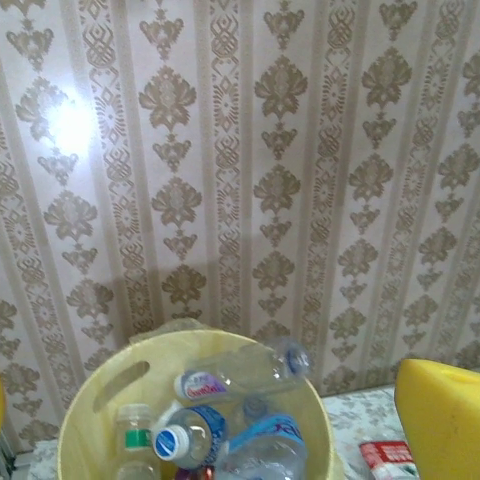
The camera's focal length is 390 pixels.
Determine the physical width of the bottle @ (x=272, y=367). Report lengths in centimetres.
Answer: Approximately 5 cm
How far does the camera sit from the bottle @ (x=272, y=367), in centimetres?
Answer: Approximately 39 cm
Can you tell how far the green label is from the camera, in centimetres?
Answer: Approximately 45 cm
